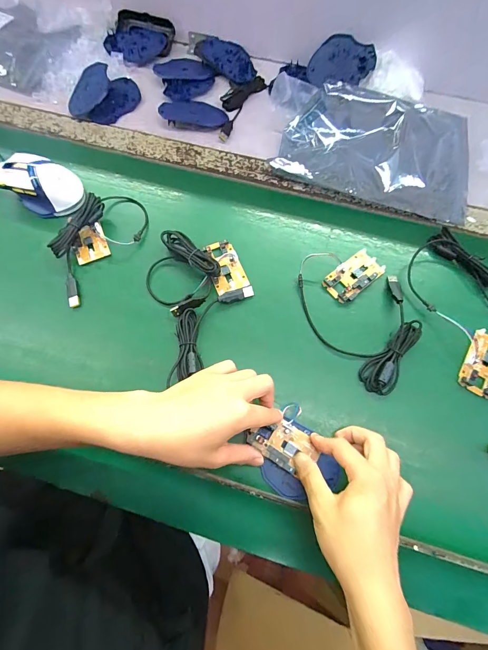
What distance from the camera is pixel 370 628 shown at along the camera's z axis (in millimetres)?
225

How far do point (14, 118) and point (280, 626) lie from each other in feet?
2.904

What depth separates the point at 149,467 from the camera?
35.9 cm

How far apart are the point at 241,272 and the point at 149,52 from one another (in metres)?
0.513

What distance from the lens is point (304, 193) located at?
0.493 m

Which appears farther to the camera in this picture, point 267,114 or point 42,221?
point 267,114

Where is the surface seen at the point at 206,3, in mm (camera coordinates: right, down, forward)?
(-87, -756, 753)

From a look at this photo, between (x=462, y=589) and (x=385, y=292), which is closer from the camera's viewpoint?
(x=462, y=589)

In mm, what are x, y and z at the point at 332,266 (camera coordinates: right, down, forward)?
(123, -82, 445)

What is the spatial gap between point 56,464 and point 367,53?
0.760 m

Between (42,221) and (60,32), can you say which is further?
(60,32)

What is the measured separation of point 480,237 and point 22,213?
681mm

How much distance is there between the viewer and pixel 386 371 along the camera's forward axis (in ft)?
1.236

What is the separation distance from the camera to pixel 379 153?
0.485m

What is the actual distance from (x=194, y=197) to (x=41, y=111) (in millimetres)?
326

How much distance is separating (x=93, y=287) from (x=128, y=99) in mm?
370

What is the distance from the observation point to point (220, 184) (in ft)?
1.634

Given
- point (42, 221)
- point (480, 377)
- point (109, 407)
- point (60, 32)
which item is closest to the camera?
point (109, 407)

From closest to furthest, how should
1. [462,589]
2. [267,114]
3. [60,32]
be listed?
[462,589] < [267,114] < [60,32]

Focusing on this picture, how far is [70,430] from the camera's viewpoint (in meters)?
0.272

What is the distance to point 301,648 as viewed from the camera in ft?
1.305

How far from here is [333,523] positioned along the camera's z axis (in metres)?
0.273

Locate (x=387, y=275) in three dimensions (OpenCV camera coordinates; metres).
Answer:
(0.198, -0.069, 0.443)
